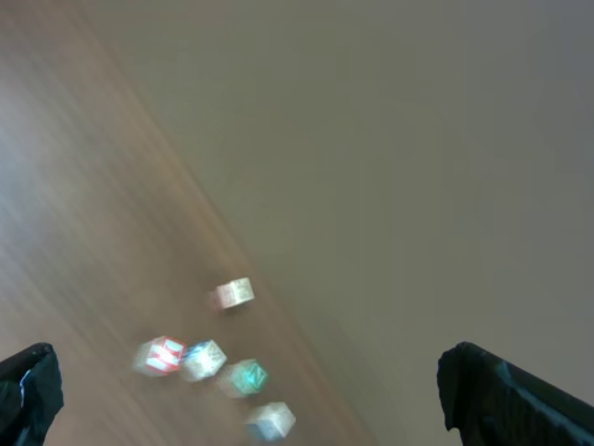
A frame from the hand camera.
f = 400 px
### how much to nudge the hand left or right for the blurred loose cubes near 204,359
left: 0.064 meters

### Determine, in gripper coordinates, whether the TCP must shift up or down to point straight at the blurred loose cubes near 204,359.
down

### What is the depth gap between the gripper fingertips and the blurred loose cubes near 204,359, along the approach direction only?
0.285 meters

